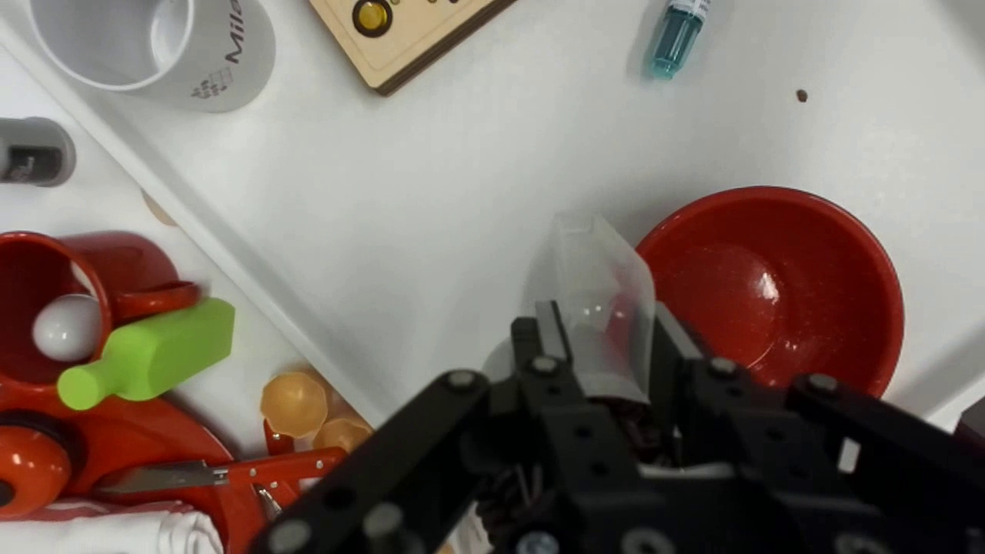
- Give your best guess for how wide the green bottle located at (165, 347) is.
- Roughly 4.3 centimetres.
